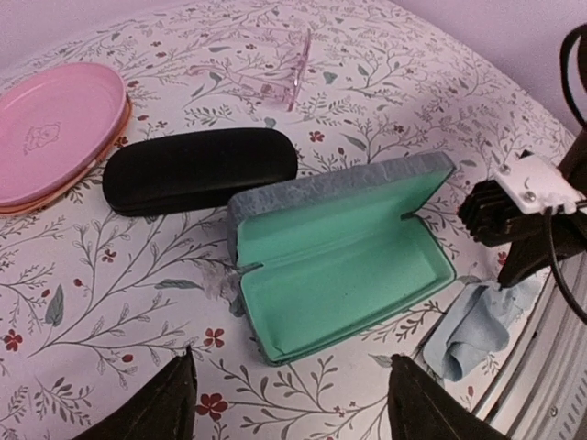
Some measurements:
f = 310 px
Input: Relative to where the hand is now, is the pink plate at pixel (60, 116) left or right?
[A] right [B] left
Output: [B] left
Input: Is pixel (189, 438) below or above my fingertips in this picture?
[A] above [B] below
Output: [B] below
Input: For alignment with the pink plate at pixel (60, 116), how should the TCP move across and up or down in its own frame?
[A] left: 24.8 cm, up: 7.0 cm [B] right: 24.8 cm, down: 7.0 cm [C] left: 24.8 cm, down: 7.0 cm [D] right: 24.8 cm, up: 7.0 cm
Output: [A] left: 24.8 cm, up: 7.0 cm
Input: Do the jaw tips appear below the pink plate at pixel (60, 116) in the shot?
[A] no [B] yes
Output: [B] yes
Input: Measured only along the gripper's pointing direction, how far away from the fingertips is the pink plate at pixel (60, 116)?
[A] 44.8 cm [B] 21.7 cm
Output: [B] 21.7 cm
